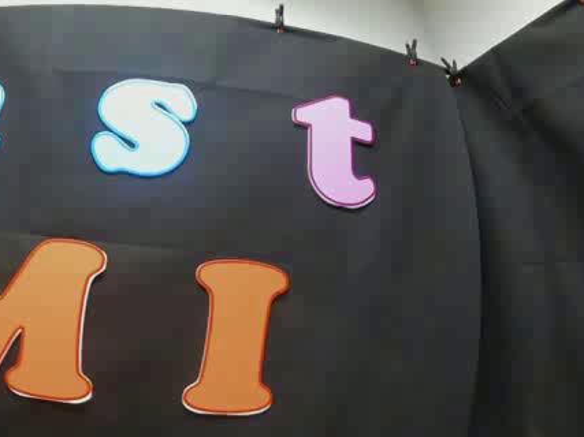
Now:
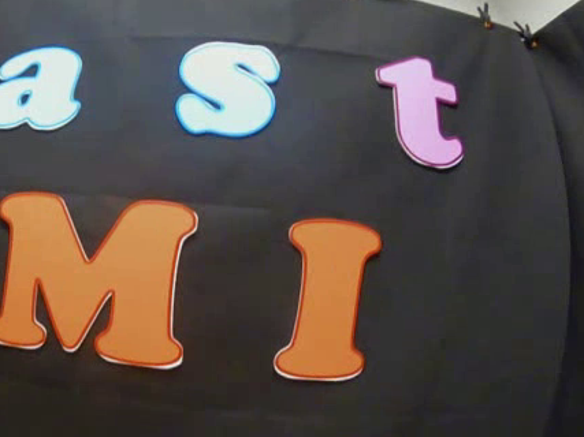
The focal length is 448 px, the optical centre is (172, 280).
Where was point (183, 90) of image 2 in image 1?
[100, 128]
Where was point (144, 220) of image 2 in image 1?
[54, 258]
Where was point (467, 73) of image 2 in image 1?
[385, 111]
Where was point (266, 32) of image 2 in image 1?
[187, 69]
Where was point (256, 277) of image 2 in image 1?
[163, 316]
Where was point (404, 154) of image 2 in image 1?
[314, 195]
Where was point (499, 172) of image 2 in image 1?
[412, 210]
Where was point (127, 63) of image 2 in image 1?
[49, 97]
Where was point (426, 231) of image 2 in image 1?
[335, 270]
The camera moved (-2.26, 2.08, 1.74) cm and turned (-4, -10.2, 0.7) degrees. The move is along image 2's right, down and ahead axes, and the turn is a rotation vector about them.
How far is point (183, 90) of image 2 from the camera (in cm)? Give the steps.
Match in image 1: (100, 128)
Lens distortion: too large to triangulate
Depth by eye ~ 83.9 cm
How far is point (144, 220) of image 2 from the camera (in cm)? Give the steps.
Match in image 1: (54, 258)
Lens distortion: too large to triangulate
Depth by eye ~ 81.1 cm
